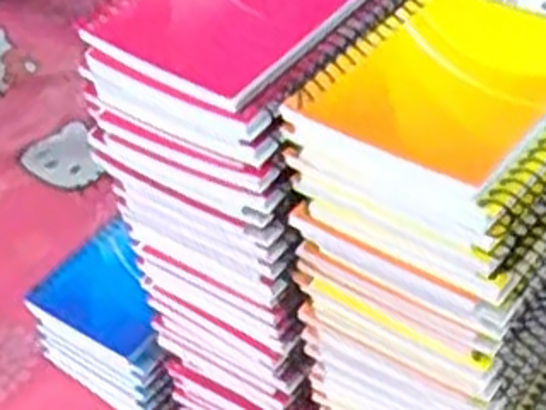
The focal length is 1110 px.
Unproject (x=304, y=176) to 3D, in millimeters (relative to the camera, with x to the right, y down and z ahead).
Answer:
(12, -10, 414)

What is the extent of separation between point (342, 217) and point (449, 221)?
0.191 ft

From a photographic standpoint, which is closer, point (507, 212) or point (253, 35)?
point (507, 212)

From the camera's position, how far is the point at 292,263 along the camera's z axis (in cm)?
45.6

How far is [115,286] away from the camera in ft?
2.17

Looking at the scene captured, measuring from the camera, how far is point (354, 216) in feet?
1.35

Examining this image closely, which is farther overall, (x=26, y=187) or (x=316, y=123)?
(x=26, y=187)

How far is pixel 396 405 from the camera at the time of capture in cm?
47.3

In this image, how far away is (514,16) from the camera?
0.42 m

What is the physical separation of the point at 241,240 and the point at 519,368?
123 millimetres

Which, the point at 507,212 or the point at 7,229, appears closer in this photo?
the point at 507,212

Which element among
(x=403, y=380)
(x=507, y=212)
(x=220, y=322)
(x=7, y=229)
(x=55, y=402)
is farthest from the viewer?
(x=7, y=229)

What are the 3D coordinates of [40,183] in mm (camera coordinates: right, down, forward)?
(-169, -15, 815)

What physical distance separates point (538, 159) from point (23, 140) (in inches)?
22.03

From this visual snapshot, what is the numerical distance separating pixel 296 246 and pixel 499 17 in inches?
4.75

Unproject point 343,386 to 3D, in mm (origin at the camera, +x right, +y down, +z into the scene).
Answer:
(31, 80, 486)

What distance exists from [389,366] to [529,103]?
0.412ft

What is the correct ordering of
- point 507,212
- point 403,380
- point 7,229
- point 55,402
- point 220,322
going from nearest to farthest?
1. point 507,212
2. point 403,380
3. point 220,322
4. point 55,402
5. point 7,229

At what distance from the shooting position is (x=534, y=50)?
407 mm

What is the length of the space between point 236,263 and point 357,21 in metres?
0.11

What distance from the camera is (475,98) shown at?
1.282ft

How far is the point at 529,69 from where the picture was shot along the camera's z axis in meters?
0.40

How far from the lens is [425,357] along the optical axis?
42.9 centimetres
